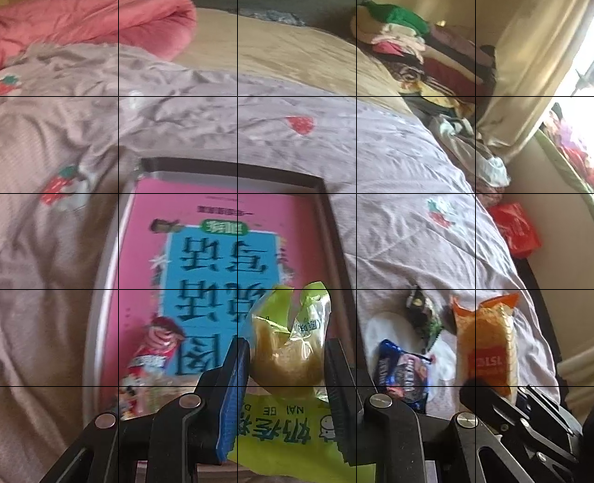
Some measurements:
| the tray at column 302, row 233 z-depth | 32.7 centimetres |
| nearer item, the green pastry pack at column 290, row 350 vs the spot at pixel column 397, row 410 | the spot at pixel column 397, row 410 |
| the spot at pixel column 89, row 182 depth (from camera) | 27.6 centimetres |
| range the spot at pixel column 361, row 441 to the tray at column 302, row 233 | 27.2 centimetres |
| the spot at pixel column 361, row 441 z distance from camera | 6.3 centimetres |
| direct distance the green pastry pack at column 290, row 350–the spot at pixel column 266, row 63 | 84.7 centimetres |
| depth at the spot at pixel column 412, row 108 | 149.2 centimetres |
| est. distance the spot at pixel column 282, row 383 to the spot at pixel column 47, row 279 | 25.9 centimetres |
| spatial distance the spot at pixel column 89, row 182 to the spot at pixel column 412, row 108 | 169.5 centimetres |
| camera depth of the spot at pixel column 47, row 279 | 20.1 centimetres |
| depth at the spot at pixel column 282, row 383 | 10.2 centimetres |
